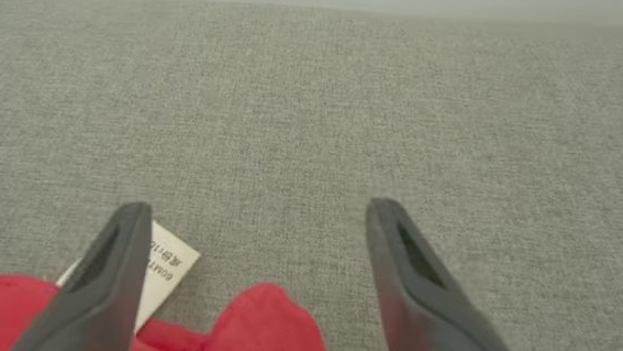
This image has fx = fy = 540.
1. Depth to the spot at x=421, y=348, please. [cm] Roughly is fine.
8
2. Which is farther away in this picture, the spot at x=192, y=79 or the spot at x=121, y=307?
spot at x=192, y=79
3. Estimate how far the spot at x=421, y=348 lies from the spot at x=192, y=79 in the physical scene. [cm] Roughly is fine.
18
4. For the spot at x=508, y=193 and the spot at x=558, y=313, which is farther from the camera?
spot at x=508, y=193
5. Depth of the spot at x=409, y=117 from the viewer? [cm] Roughly is fine.
22
6. Could you estimate how far the spot at x=602, y=114 is from the camera? [cm] Roughly is fine.
23
7. Report the point-to-point distance between the spot at x=409, y=117 and the spot at x=508, y=193. [cm] Roughly is fine.
5
8. The spot at x=558, y=313 and the spot at x=121, y=307: distance? [cm] Roughly is fine.
13
